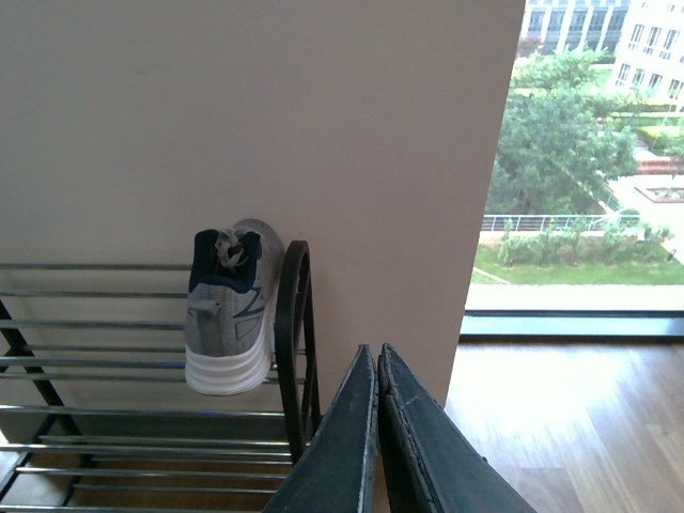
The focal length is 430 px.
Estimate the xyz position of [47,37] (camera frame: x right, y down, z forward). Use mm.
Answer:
(-328, -249, 469)

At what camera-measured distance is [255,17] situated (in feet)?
1.499

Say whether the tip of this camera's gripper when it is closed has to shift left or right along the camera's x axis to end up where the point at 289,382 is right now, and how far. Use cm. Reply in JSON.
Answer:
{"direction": "left", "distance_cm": 6.4}

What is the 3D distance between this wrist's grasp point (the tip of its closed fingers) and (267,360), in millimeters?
339

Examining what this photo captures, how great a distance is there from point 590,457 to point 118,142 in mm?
1045

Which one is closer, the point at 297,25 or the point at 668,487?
the point at 297,25

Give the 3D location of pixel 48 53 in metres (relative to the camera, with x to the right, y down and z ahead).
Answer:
(-0.333, -0.236, 0.478)

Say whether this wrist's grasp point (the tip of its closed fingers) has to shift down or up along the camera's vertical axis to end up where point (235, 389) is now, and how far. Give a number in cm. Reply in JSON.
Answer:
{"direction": "down", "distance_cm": 9.4}

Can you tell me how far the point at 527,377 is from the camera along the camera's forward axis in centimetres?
108.0

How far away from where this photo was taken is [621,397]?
1.020 m

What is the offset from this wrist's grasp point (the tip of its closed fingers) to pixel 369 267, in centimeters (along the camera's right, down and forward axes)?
(3.2, -1.3, 52.9)

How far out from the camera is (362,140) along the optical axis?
0.530 metres

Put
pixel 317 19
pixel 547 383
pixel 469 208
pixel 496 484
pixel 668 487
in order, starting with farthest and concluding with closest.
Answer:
1. pixel 547 383
2. pixel 668 487
3. pixel 469 208
4. pixel 317 19
5. pixel 496 484

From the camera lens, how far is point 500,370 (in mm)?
1103

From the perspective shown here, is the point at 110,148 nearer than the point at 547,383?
Yes

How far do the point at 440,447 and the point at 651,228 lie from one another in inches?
55.05

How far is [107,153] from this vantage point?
54.3 centimetres

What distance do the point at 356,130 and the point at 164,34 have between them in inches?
9.45

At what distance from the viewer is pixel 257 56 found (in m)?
0.479

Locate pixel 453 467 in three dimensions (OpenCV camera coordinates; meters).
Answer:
(0.017, 0.031, 0.063)

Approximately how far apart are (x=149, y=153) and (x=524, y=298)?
3.634ft

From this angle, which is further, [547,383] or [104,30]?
[547,383]

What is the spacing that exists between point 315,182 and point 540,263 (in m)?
0.928

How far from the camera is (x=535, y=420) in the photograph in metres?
0.970

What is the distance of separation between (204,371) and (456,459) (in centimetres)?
35.1

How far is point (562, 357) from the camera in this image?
113.4 centimetres

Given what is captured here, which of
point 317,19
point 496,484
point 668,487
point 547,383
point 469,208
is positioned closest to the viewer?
point 496,484
